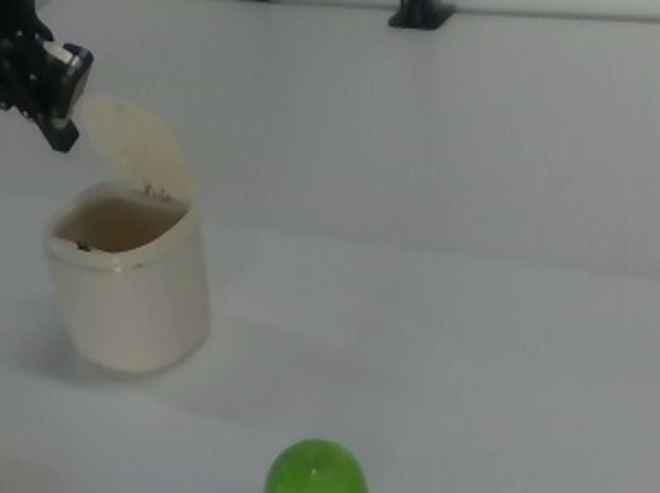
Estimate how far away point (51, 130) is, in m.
0.99
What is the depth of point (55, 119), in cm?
97.8
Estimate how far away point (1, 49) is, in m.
0.92
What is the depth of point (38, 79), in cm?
94.1
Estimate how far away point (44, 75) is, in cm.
95.5
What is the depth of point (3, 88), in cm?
95.6
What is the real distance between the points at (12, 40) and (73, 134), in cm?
10.6
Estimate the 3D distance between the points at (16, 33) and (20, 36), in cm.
0.3
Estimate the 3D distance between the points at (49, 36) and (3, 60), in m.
0.04
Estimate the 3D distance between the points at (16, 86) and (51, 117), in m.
0.04
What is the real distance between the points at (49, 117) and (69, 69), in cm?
6.8
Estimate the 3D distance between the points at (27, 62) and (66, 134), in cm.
8.1
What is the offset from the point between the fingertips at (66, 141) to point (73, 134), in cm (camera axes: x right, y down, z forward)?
0.7, -0.3, -1.6
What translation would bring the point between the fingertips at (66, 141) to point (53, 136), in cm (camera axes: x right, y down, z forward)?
-0.7, -0.1, -1.9
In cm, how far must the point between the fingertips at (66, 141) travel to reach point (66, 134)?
2.2
